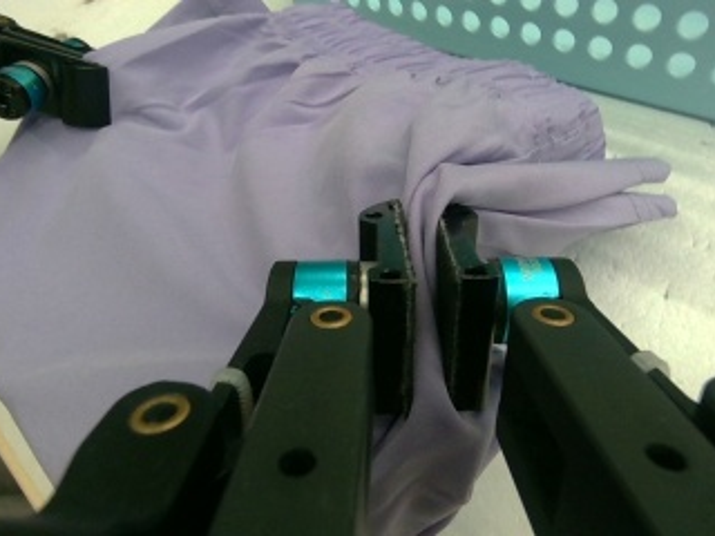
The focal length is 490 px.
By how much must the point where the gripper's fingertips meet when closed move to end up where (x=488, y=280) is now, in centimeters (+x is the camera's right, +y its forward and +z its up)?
(0.9, -3.0, 0.4)

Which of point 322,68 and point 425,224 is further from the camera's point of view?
point 322,68

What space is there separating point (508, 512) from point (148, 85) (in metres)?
0.184

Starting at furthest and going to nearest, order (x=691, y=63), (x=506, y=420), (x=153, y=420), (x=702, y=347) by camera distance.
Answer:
(x=691, y=63) > (x=702, y=347) > (x=506, y=420) > (x=153, y=420)

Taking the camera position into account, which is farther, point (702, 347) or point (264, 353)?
point (702, 347)

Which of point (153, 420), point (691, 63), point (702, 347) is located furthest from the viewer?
point (691, 63)

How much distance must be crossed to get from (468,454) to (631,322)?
0.288ft

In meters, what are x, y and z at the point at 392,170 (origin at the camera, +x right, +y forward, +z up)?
(0.009, 0.118, 0.024)

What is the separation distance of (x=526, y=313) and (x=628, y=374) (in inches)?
0.69

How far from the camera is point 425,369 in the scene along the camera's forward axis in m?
0.090

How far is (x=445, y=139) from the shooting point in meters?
0.112

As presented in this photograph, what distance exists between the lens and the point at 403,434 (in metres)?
0.088

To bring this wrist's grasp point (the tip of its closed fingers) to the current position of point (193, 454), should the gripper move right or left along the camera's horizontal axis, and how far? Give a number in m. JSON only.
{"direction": "left", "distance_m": 0.030}

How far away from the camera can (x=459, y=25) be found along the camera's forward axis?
0.754ft

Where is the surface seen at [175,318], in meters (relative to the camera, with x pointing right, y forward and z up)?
(-0.053, 0.145, -0.015)

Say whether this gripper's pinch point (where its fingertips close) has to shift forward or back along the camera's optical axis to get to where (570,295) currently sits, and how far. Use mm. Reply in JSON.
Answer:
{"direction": "back", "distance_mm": 28}

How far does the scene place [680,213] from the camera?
0.163 meters

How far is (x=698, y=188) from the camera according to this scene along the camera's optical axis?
0.166m

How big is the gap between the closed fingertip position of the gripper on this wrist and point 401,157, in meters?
0.034

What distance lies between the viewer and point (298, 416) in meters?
0.054

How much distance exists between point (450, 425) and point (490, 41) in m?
0.198

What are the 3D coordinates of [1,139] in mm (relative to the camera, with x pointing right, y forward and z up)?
(-229, 318, 83)

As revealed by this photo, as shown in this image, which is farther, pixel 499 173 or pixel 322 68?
pixel 322 68

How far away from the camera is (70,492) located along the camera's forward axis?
0.046m

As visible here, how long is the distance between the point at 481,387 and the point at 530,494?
0.069 ft

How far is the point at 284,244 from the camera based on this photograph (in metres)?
0.130
